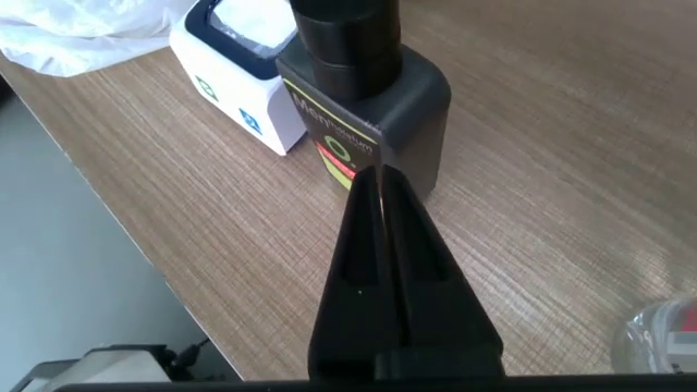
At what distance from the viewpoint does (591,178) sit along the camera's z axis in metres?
0.19

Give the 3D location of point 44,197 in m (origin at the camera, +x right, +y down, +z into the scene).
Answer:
(-0.969, 0.006, 1.138)

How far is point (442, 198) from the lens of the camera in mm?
205

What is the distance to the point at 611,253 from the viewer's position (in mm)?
177

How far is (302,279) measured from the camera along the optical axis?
0.662 feet

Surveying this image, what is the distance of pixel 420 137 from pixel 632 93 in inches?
6.59

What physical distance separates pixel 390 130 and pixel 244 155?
0.15 meters

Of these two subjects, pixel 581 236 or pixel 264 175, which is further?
pixel 264 175

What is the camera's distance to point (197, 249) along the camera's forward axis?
0.22 m

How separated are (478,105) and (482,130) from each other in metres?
0.02

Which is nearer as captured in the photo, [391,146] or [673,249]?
[391,146]

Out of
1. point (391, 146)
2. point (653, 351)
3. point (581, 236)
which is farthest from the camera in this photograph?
point (581, 236)

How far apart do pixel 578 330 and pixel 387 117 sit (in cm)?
14.4

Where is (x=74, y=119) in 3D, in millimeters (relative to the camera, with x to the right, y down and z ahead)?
(-211, -60, 276)

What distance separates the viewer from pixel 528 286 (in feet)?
0.59

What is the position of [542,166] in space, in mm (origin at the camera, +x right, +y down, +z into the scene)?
(111, -17, 200)

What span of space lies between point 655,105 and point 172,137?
304 millimetres

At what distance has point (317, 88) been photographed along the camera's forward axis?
0.12m

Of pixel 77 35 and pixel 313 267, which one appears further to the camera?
pixel 77 35

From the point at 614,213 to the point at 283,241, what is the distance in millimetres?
180

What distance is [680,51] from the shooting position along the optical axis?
0.21m

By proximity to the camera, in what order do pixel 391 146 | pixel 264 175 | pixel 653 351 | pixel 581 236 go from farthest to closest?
pixel 264 175, pixel 581 236, pixel 653 351, pixel 391 146

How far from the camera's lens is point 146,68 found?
0.931 ft
